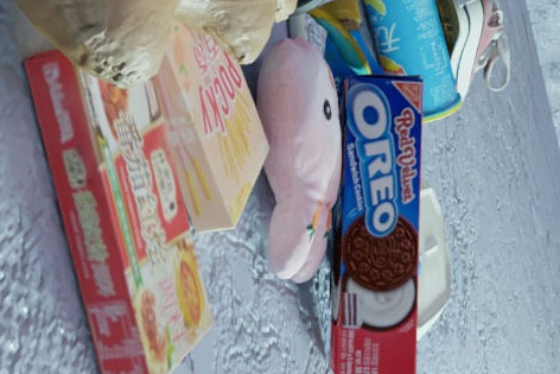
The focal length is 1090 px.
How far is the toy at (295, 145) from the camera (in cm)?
71.3
